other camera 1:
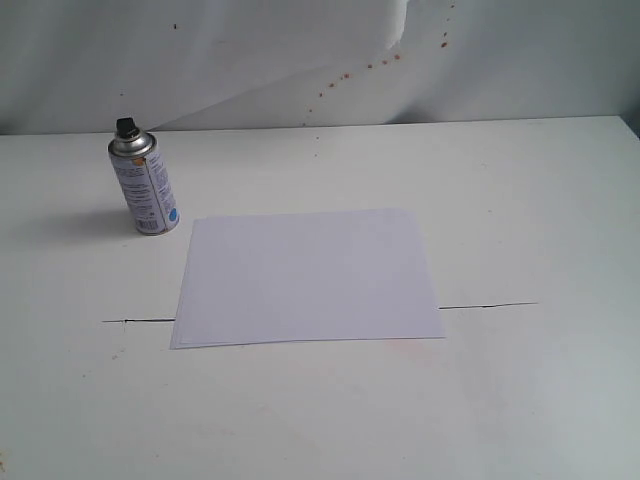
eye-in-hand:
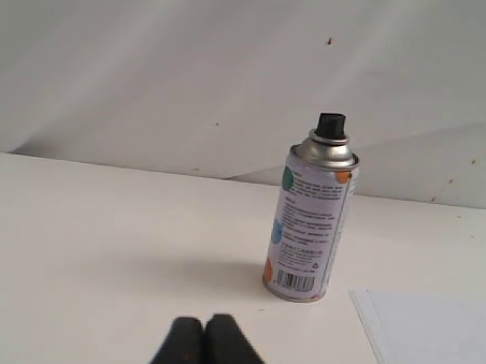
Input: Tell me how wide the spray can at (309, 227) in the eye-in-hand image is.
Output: 5.8 cm
